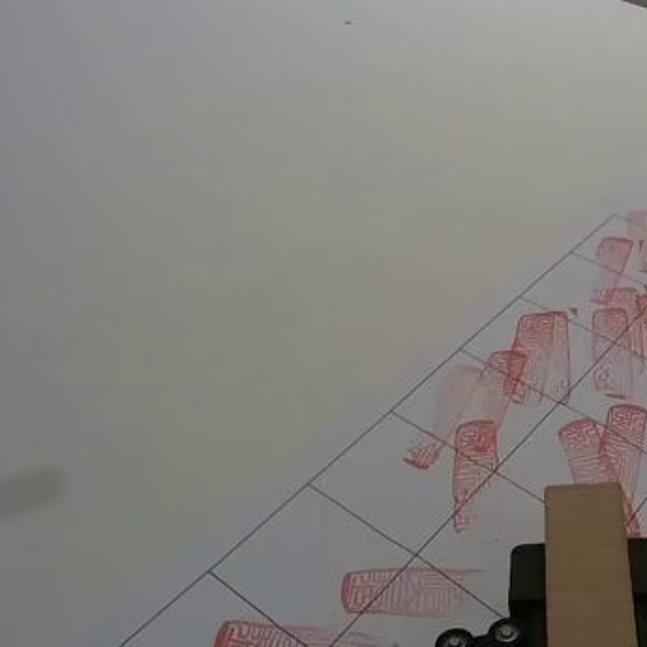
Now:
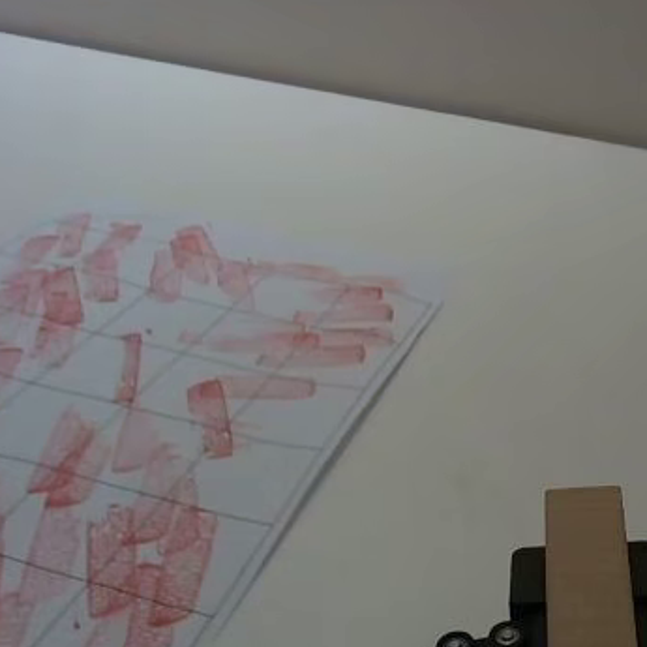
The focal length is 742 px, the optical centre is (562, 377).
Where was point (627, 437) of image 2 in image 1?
out of view
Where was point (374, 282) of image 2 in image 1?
out of view
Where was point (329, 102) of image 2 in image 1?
out of view
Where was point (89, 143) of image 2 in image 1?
[620, 111]
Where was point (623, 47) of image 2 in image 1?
out of view
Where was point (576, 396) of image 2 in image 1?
out of view
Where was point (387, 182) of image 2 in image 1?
out of view
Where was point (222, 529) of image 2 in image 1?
out of view
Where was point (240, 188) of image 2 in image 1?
out of view
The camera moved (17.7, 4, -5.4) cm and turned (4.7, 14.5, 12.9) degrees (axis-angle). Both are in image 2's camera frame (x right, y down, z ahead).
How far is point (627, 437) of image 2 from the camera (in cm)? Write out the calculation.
Same point in image 1: out of view, so can't triangulate
Depth by eye ≈ 27.4 cm
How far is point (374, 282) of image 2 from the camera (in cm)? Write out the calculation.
Same point in image 1: out of view, so can't triangulate
Depth by eye ≈ 33.3 cm
